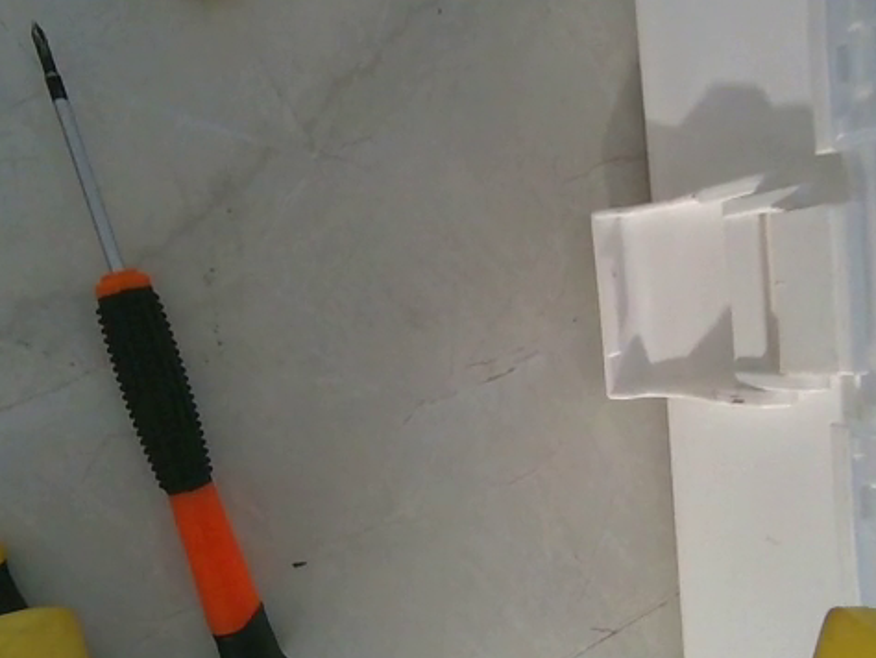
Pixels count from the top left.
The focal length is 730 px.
**how long is the black ribbed screwdriver grip at [135, 329]
Round it. Spell it out.**
four centimetres

**Where along the depth axis is the black ribbed screwdriver grip at [135, 329], counting from the camera? Round it. Spell it out.**
fifteen centimetres

